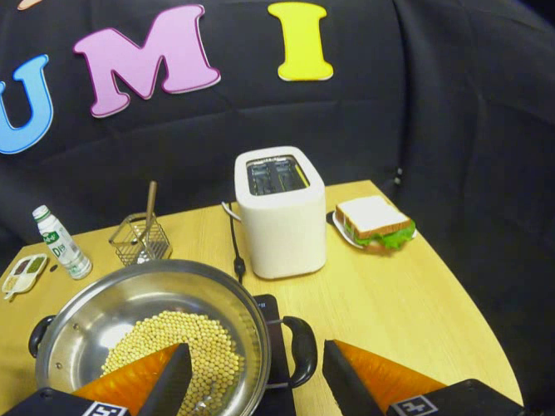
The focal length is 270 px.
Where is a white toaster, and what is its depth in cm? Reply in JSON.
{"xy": [281, 213], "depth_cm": 35.5}
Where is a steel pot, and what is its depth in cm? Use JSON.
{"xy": [85, 334], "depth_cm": 29.3}
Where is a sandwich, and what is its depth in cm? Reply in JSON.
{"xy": [374, 222], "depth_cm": 43.4}
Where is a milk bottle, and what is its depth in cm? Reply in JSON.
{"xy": [62, 242], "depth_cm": 48.1}
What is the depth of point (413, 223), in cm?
41.4
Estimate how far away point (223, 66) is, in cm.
57.0
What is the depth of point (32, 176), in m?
0.633
